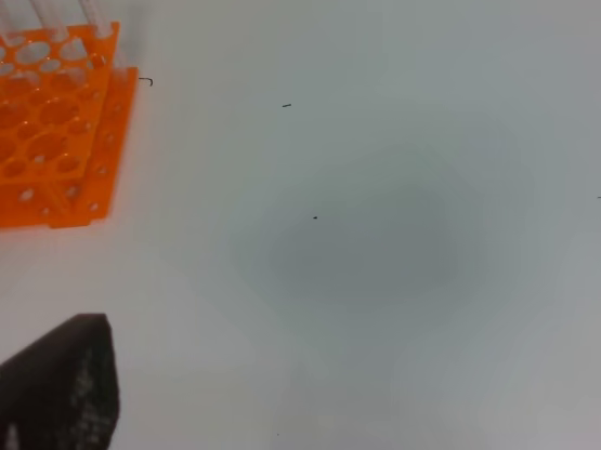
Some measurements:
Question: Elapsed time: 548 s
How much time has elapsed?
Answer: The elapsed time is 548 s.

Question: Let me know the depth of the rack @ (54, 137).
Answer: Approximately 46.5 cm

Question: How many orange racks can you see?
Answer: There is one orange rack.

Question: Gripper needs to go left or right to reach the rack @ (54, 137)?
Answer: Left

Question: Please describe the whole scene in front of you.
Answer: I see a mostly empty, pale grey surface with a few small dark marks on it. An orange rack with round holes and some clear tubes stands at the upper left. A dark, blurry shape shows at the lower left edge.

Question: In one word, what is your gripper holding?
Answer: Nothing

